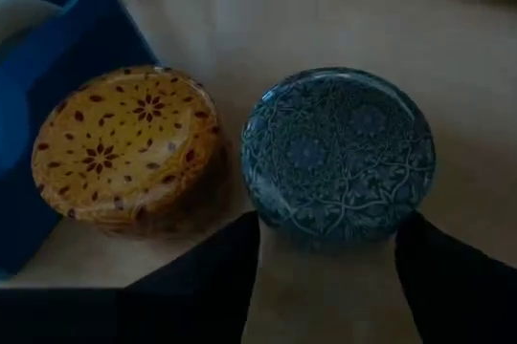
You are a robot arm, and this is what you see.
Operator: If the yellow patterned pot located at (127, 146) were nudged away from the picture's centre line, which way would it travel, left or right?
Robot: left
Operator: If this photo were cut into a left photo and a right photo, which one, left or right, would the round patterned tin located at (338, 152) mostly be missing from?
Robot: left
